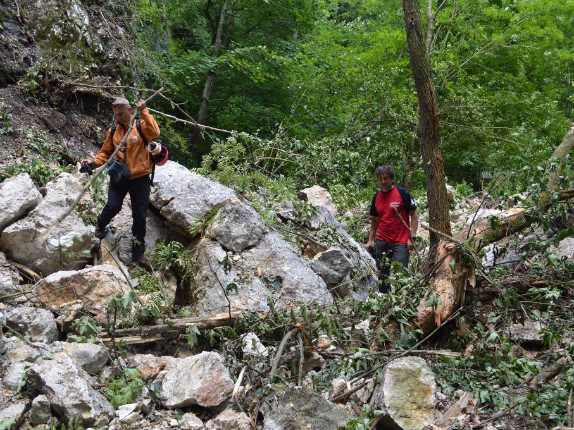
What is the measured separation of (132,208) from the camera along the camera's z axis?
5.75 meters

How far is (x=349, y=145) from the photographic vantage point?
34.9 feet

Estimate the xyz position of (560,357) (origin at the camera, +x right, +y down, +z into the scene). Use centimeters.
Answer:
(206, 108, 384)

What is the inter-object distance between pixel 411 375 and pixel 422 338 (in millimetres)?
993

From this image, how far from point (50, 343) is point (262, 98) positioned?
33.0 feet

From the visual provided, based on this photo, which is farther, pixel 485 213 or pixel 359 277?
pixel 485 213

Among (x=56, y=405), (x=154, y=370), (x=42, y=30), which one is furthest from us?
(x=42, y=30)

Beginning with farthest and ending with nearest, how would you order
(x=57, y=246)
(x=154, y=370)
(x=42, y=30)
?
(x=42, y=30) → (x=57, y=246) → (x=154, y=370)

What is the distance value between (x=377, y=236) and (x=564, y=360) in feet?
8.66

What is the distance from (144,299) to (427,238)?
507cm

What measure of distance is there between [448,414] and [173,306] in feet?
10.1

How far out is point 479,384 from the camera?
3.90 m

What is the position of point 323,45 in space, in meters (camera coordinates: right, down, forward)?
(1.12, -5.28, 15.75)

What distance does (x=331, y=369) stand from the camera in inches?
167

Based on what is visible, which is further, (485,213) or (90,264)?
(485,213)

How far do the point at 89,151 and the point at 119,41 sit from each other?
8.56 ft

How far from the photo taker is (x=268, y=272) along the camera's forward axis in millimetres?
5854

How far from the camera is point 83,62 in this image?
8.66m

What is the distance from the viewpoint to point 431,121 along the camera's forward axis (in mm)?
5002

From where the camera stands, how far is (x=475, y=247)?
481 centimetres

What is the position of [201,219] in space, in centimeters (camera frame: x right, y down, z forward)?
(-103, 5, 609)

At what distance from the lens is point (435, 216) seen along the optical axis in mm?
5042

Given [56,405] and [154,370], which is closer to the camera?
[56,405]
